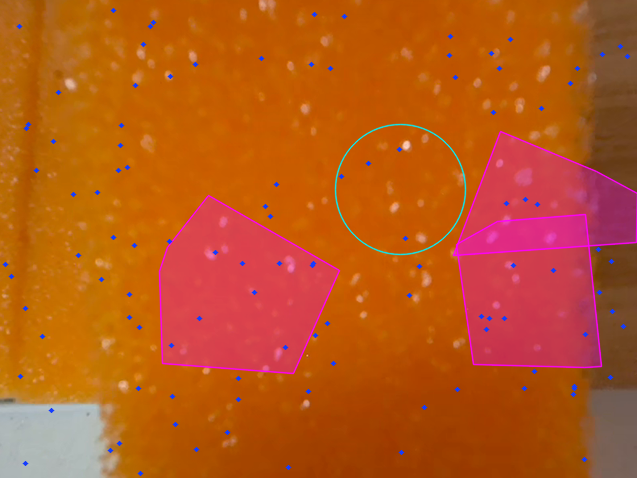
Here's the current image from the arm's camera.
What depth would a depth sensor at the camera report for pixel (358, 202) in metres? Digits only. 0.070
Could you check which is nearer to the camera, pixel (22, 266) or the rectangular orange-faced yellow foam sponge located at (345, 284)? rectangular orange-faced yellow foam sponge located at (345, 284)
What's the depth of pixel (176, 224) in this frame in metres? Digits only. 0.072
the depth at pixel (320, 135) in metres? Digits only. 0.070
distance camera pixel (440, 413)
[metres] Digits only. 0.070
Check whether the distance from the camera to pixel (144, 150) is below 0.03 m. no
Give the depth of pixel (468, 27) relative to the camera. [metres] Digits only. 0.067
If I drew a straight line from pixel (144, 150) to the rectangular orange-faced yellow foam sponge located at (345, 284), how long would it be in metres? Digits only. 0.030
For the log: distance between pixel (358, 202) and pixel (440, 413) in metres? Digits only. 0.029
